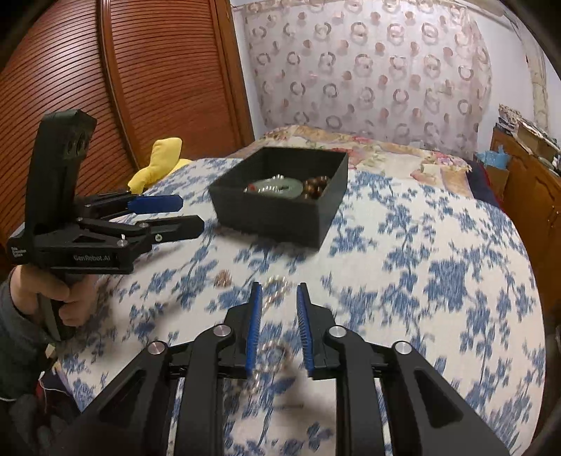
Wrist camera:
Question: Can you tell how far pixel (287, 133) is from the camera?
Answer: I'd say 50.2 in.

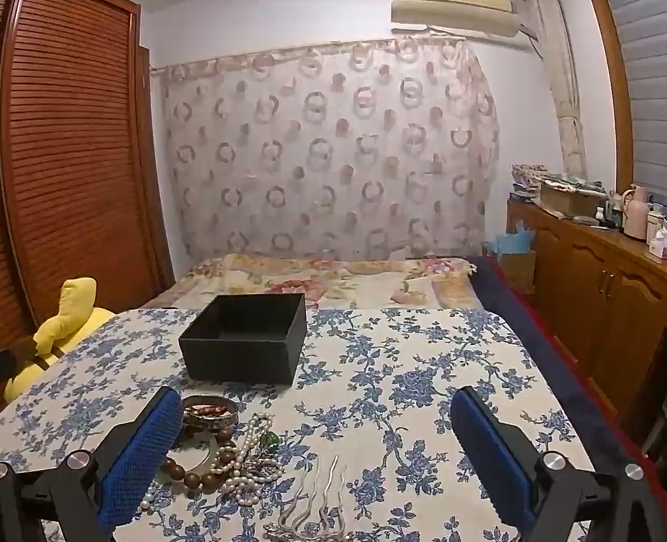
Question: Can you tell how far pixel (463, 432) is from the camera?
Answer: I'd say 3.7 in.

